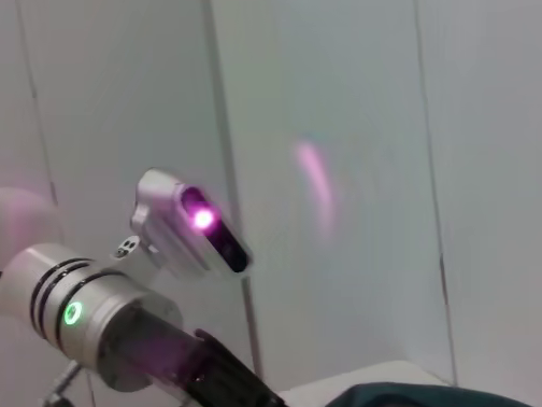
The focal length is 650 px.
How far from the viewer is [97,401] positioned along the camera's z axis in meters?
1.386

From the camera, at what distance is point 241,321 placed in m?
1.375

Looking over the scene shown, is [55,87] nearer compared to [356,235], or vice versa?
[356,235]

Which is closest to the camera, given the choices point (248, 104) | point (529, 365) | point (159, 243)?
point (159, 243)

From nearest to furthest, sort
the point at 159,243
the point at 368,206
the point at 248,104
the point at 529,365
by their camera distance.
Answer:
the point at 159,243 → the point at 529,365 → the point at 368,206 → the point at 248,104

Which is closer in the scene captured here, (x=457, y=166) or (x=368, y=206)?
(x=457, y=166)

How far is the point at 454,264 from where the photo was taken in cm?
60.7

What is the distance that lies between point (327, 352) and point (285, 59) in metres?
0.419

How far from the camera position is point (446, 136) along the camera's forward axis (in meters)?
0.575

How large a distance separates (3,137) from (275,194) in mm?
575

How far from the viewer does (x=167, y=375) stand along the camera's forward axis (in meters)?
0.326

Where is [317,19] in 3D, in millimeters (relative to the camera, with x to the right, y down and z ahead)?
(55, -216, 761)

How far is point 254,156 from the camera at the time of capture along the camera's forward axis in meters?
1.068

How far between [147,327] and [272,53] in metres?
0.632

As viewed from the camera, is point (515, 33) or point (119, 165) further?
point (119, 165)

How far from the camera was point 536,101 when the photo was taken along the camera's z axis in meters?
0.468

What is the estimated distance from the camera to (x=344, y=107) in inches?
29.19

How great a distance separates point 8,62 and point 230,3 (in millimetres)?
469

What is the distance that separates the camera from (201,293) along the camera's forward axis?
1.348 metres

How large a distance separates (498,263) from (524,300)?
0.122ft

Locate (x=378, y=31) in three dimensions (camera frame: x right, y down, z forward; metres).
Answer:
(0.107, -0.172, 0.646)

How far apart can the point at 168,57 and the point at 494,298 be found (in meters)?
0.901

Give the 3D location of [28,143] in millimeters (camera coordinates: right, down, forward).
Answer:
(-460, -114, 1265)
